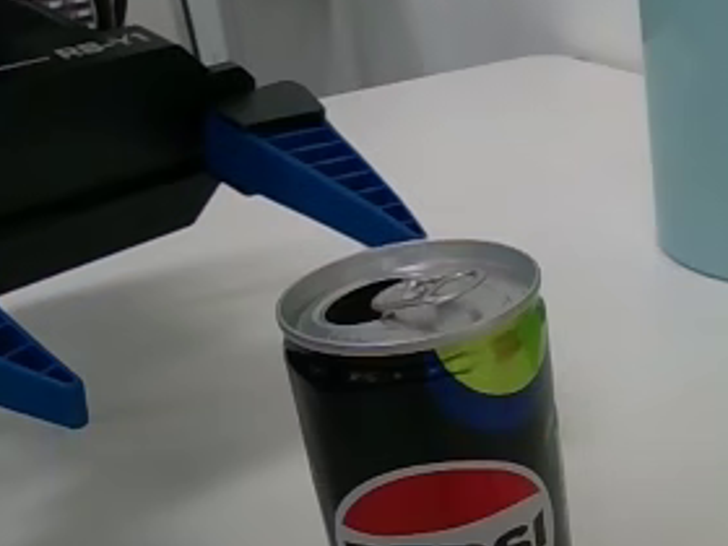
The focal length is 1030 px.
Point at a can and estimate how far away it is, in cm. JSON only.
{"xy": [427, 412], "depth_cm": 18.2}
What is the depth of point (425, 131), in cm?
75.3
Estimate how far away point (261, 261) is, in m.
0.537
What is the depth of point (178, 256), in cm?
56.2
